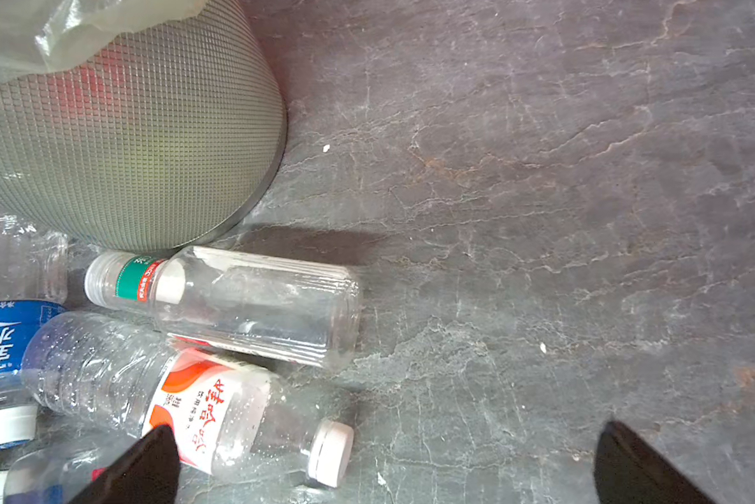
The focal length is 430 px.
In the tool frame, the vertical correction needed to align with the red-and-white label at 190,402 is 13.1 cm down.
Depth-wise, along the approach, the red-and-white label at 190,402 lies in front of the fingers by 12.3 cm.
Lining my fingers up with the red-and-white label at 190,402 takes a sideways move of 11.3 cm to the left.
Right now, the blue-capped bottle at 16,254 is 37.3 cm from the gripper tips.
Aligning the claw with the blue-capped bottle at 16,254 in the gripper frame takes 28.2 cm to the left and 9.6 cm down.
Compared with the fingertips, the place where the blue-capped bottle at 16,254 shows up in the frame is higher.
